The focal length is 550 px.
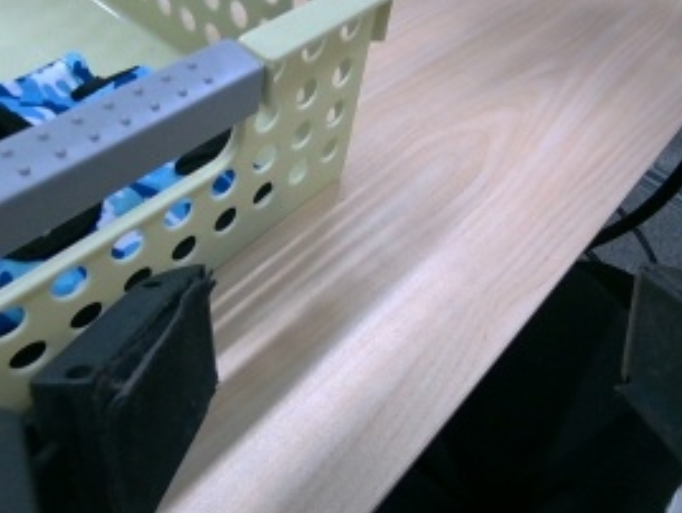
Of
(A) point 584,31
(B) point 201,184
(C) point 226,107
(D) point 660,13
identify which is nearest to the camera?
(C) point 226,107

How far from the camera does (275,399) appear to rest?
15.4 centimetres

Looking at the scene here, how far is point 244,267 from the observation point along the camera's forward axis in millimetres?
179

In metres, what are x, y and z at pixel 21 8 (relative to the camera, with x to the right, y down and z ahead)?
(-0.140, -0.109, 0.250)

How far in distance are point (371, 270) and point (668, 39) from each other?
0.258 m

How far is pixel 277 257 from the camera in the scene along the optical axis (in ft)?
0.603

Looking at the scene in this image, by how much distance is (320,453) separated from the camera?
0.482 ft

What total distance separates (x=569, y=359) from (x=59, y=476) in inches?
11.00

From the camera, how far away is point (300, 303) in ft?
0.571

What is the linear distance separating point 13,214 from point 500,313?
5.55 inches

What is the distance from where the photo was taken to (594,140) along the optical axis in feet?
0.791

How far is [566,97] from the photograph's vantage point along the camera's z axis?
10.21 inches

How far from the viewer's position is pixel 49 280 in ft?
0.382

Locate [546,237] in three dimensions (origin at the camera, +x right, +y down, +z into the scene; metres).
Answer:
(0.077, -0.007, 0.202)

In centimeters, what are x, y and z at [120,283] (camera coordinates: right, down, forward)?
(-5.3, 0.6, 13.7)

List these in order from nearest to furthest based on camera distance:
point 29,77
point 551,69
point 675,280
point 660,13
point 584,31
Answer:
point 675,280, point 29,77, point 551,69, point 584,31, point 660,13

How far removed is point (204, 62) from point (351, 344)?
0.304 ft

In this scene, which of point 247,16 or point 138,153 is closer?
point 138,153

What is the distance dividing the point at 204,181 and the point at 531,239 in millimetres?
123

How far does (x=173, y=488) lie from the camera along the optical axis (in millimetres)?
138

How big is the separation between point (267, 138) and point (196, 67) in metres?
0.045

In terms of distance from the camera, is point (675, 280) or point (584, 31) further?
point (584, 31)
